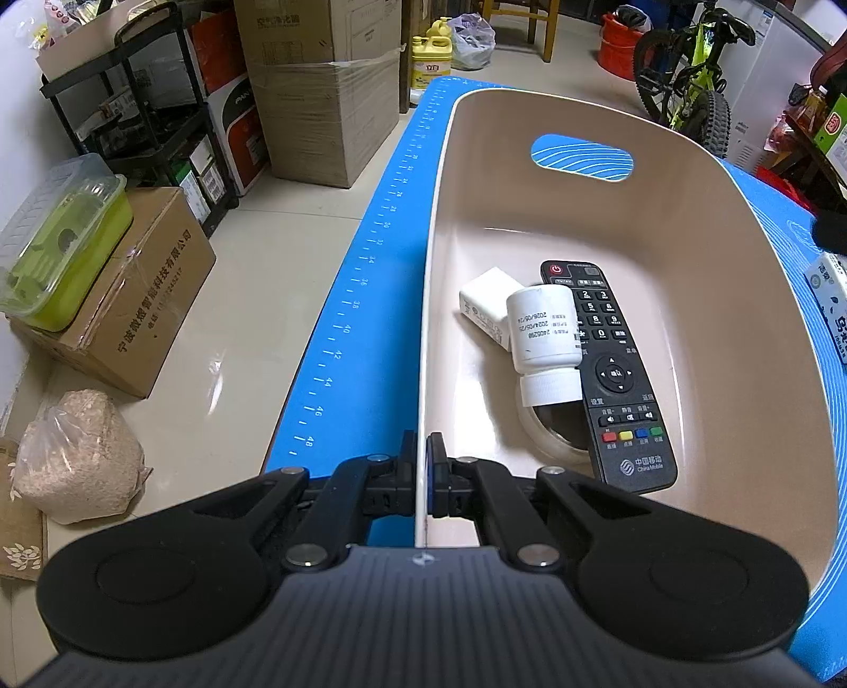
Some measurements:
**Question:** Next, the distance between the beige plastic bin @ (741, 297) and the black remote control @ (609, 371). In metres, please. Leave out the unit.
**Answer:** 0.111

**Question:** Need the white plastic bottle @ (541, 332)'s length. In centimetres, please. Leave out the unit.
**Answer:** 6.0

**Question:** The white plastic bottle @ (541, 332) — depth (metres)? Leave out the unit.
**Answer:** 0.194

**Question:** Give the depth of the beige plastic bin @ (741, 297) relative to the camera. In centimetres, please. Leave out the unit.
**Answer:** 19.4

